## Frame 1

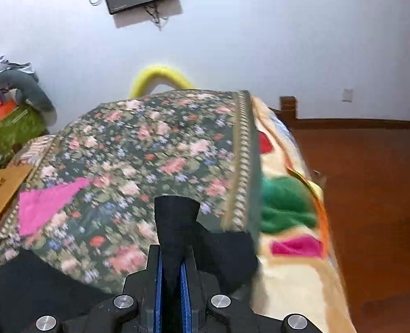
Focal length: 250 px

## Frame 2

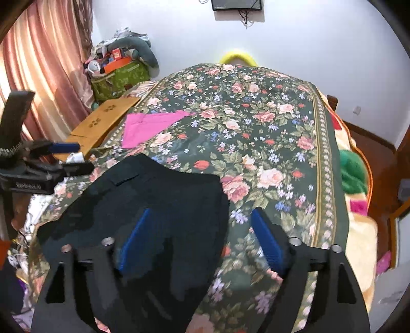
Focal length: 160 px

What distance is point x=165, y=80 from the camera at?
Looks like 68.5 cm.
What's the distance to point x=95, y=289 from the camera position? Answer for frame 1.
Approximately 29.5 cm.
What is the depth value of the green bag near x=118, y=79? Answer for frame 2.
Roughly 120.3 cm.
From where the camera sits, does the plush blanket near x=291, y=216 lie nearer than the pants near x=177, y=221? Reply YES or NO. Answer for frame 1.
NO
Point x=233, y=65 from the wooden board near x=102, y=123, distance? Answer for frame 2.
About 70.0 cm.
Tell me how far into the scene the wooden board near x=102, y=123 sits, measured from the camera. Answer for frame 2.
Somewhere near 66.0 cm.
